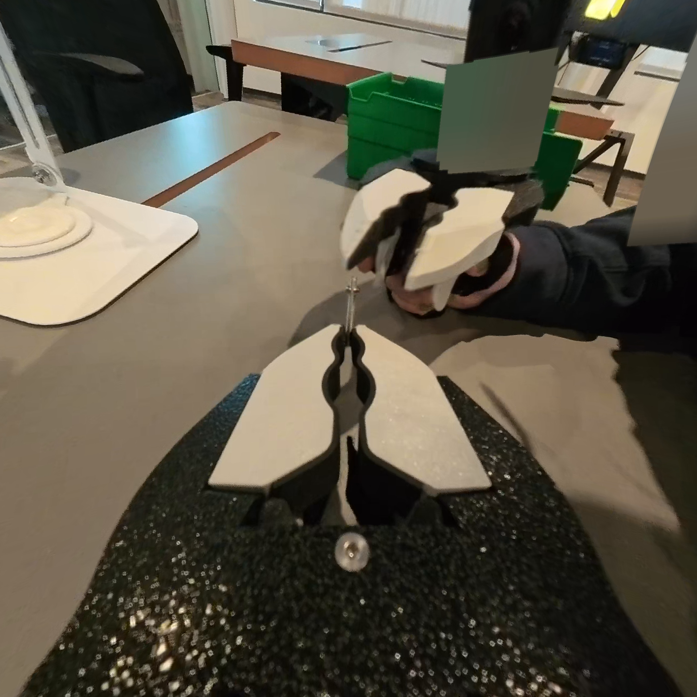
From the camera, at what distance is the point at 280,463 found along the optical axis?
68 mm

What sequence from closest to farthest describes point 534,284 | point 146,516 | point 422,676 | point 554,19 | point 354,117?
point 422,676
point 146,516
point 554,19
point 534,284
point 354,117

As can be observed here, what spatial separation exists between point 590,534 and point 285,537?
0.614 feet

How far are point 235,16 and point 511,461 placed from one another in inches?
186.64

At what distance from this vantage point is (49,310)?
0.667 feet

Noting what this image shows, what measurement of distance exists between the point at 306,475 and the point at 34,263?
30.5 centimetres

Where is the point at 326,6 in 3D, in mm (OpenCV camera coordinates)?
(-215, -3403, 2908)

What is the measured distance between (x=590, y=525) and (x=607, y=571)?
0.020 meters

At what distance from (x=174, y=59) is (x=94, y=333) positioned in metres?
1.250

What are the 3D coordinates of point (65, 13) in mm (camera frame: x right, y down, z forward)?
(-684, -807, 706)

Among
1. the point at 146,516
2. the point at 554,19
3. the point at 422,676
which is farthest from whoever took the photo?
the point at 554,19

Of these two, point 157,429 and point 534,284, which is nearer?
point 157,429

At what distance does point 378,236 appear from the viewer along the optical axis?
0.435ft

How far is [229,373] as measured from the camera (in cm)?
19.3

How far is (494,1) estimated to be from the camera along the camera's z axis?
0.140 m

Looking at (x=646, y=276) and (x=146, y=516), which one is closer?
(x=146, y=516)

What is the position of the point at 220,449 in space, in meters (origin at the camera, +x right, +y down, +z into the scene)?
(-0.031, 0.025, 0.071)

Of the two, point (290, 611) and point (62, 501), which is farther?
point (62, 501)

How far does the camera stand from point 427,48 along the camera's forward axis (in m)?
1.164

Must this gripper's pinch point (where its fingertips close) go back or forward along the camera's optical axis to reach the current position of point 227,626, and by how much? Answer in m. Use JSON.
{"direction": "back", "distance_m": 0.102}

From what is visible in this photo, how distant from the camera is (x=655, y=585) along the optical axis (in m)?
0.144

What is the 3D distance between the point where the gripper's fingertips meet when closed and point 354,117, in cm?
37.2

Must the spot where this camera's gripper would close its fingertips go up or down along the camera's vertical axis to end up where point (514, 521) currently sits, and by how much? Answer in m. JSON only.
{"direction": "down", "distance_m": 0.043}

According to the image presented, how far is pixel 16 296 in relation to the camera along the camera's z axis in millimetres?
208

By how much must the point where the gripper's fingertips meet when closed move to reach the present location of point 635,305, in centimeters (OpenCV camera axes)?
(24.7, -2.8, 10.8)

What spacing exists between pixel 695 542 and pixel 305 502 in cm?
22.9

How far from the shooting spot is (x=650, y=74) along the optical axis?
8.576ft
